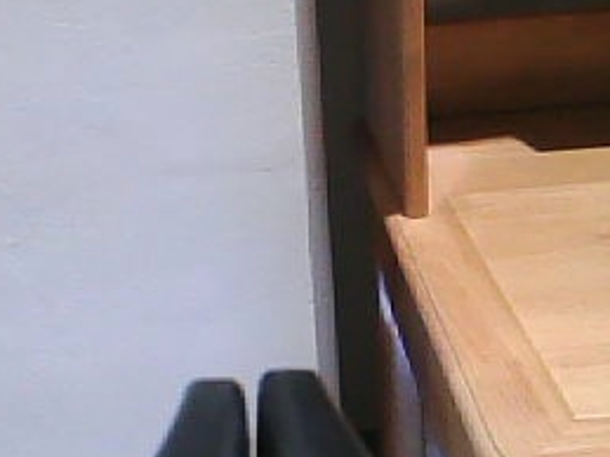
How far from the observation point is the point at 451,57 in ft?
3.233

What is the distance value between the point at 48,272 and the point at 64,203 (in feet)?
0.169

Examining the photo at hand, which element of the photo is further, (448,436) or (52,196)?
(52,196)

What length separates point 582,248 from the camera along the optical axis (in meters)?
0.725

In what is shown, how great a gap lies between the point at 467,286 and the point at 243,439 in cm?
59.6

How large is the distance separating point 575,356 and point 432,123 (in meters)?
0.409

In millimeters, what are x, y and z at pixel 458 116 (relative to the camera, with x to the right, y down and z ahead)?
(131, -96, 998)

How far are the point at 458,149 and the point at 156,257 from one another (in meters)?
0.267

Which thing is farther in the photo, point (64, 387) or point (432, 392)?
point (64, 387)

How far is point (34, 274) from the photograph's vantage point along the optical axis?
79.3 cm

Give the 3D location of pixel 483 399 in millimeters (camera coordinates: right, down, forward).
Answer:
(85, 81, 570)

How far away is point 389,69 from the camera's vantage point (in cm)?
80.4

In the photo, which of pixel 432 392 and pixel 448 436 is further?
pixel 432 392

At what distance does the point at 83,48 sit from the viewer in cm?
73.5

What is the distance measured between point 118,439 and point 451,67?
1.351 ft

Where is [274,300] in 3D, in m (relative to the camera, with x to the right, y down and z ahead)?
(-0.021, 0.050, 0.810)

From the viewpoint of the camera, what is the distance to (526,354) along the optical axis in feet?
1.988

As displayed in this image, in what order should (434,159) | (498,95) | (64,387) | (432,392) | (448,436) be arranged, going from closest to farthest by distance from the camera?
(448,436) < (432,392) < (64,387) < (434,159) < (498,95)

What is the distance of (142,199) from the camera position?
2.548 feet

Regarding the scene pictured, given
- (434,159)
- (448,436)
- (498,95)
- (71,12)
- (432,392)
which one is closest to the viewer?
(448,436)

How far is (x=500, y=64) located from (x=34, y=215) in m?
0.429

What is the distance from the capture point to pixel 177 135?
0.761 m

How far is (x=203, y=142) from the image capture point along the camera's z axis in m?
0.764
